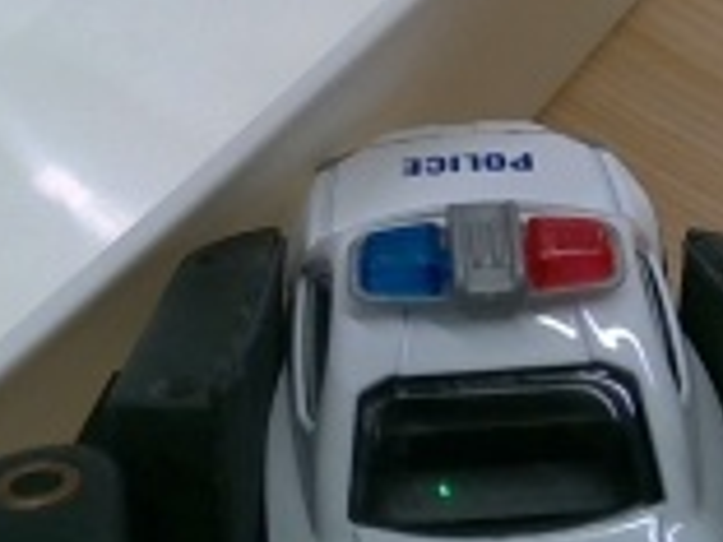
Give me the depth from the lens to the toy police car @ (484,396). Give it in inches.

around 3.3 inches

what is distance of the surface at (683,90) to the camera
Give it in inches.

around 8.5 inches

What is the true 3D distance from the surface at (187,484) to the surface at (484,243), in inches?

around 1.3 inches

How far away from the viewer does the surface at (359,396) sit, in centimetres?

around 8.4 centimetres

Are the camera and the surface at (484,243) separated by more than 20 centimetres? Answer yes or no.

no

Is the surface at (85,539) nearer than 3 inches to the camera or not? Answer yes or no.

yes

